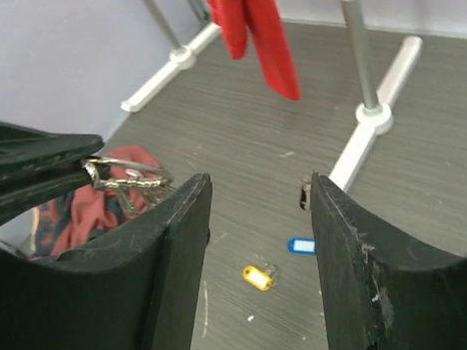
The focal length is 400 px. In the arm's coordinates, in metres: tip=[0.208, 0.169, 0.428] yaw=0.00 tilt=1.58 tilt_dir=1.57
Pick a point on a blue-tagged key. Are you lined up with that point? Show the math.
Blue-tagged key: pixel (301, 245)
Spot straight below the gripper: below the picture
Gap right in the picture: about -0.085 m
Gap up in the picture: about 0.166 m
Picture right, in the arm's axes = (cos(yaw), sin(yaw)) = (cos(0.00), sin(0.00)) = (1.000, 0.000)
Picture up, in the arm's axes = (-sin(yaw), cos(yaw)) = (0.000, 1.000)
Move = gap right * picture right + gap up * picture up = -0.085 * (1.000, 0.000) + 0.166 * (0.000, 1.000) = (-0.085, 0.166) m
Goal = tip + move = (0.208, 0.169) + (-0.085, 0.166) = (0.123, 0.335) m
Distance to move = sqrt((-0.085)^2 + 0.166^2) = 0.186 m
Lined up (within 0.02 m)? 0.186 >= 0.02, so no
